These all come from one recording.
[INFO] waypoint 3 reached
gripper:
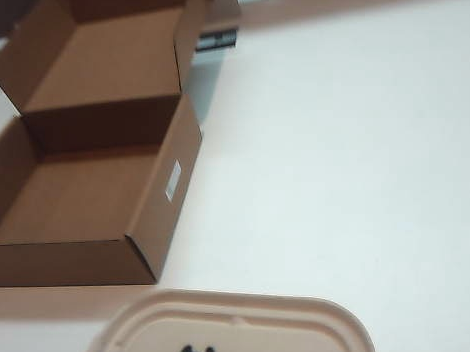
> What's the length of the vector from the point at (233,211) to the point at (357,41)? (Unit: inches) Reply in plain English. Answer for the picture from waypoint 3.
Measured in 3D, the distance from the point at (233,211) to the point at (357,41) is 11.5 inches.
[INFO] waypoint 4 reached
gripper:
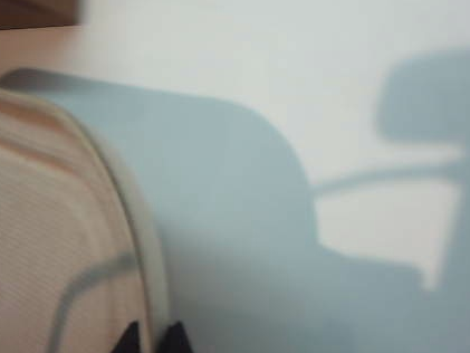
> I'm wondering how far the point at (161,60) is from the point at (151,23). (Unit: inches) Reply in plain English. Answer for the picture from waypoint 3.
In the real scene, the point at (151,23) and the point at (161,60) are separated by 3.6 inches, point to point.
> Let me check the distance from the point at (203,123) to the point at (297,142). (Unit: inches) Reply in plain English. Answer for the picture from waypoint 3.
In the real scene, the point at (203,123) and the point at (297,142) are separated by 4.8 inches, point to point.
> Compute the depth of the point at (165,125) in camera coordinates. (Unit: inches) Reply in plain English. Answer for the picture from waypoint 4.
Looking through the camera, the point at (165,125) is about 7.9 inches away.
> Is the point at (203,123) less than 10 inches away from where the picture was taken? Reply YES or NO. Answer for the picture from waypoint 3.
NO.
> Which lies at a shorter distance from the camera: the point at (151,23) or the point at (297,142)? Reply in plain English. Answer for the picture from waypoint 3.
Of the point at (151,23) and the point at (297,142), nearest the camera position is the point at (297,142).
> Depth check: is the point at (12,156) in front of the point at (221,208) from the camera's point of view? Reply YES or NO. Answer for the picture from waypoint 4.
YES.
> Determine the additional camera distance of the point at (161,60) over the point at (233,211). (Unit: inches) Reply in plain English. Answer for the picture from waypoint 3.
With the point at (233,211) set to zero depth, the point at (161,60) sits at 4.1 inches.
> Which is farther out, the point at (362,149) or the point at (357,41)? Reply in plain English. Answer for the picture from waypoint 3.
Of the point at (362,149) and the point at (357,41), the camera is farther from the point at (357,41).
